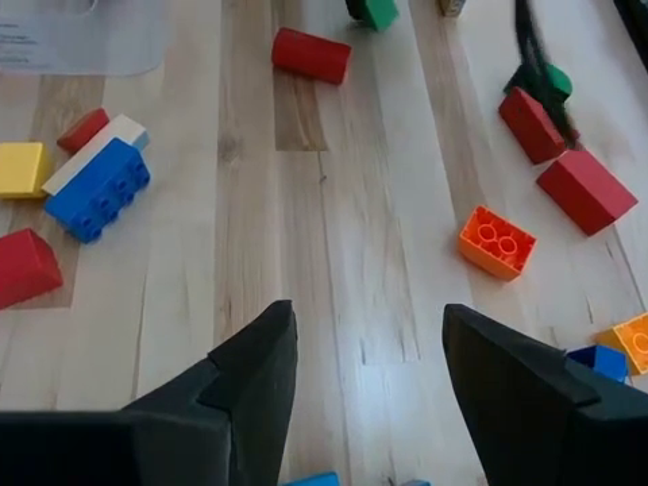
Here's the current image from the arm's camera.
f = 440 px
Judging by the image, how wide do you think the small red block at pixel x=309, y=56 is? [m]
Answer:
approx. 0.030m
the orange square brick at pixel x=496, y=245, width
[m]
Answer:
approx. 0.048m
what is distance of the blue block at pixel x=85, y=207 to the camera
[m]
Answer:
approx. 0.269m
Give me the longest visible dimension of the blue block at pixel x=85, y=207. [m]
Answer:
approx. 0.064m
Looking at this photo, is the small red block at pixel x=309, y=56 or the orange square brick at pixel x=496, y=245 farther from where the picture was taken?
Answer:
the small red block
